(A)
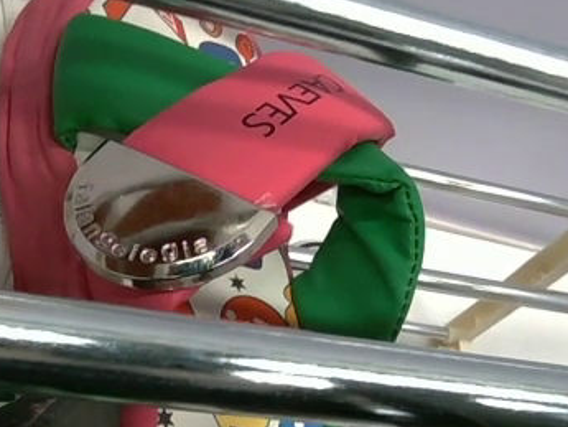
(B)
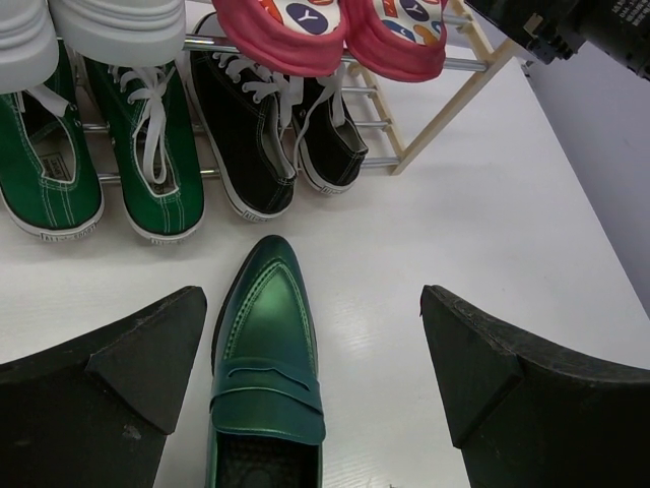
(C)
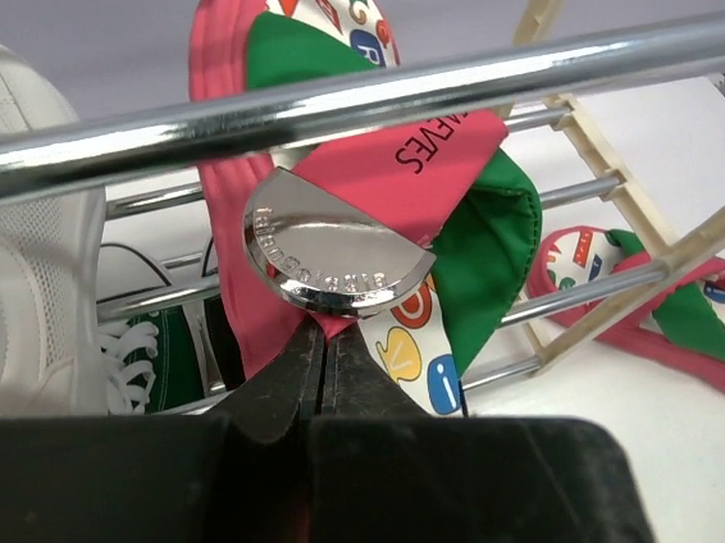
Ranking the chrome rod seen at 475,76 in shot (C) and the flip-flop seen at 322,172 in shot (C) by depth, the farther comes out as the flip-flop.
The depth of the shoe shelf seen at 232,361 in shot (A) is 68 mm.
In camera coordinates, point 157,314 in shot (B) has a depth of 110 mm.
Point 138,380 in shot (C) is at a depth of 305 mm.
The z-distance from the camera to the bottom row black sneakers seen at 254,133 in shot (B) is 372 mm.
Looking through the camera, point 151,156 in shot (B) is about 312 mm away.
